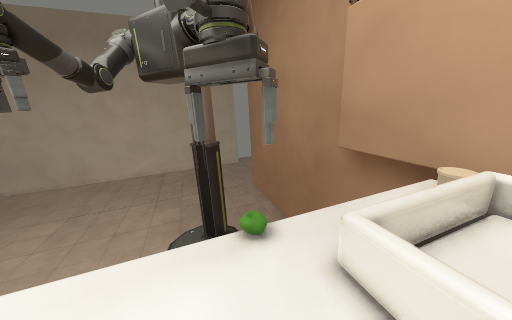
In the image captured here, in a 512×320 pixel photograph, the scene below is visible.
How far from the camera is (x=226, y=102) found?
367.0cm

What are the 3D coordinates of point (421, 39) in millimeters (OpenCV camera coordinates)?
(533, -388, 605)

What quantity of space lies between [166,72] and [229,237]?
76.4 centimetres

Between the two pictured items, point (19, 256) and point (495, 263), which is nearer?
point (495, 263)

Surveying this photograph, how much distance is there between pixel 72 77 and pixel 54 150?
11.375ft

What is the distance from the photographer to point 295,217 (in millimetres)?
406

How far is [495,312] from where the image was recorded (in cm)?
13.2

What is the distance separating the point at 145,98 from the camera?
3186 millimetres

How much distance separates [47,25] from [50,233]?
2806mm

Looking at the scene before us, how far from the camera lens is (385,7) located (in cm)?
69.2

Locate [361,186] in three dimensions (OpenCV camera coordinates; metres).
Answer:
(0.573, 0.144, 1.021)

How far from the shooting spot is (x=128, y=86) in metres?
3.07

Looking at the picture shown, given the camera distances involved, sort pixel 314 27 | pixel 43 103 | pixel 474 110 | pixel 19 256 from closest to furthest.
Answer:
pixel 474 110 → pixel 314 27 → pixel 19 256 → pixel 43 103

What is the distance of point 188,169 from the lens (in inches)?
146.14

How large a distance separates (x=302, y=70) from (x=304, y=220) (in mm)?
1262

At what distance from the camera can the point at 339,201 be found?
3.915 ft

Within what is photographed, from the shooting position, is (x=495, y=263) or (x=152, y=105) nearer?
(x=495, y=263)

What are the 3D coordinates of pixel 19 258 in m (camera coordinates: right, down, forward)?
(-1.960, 0.816, 1.558)

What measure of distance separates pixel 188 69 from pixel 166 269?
11.71 inches

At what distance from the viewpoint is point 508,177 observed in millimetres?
342

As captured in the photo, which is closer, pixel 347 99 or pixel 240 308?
pixel 240 308

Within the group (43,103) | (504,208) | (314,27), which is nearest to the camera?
(504,208)

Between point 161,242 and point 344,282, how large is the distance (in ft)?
5.89
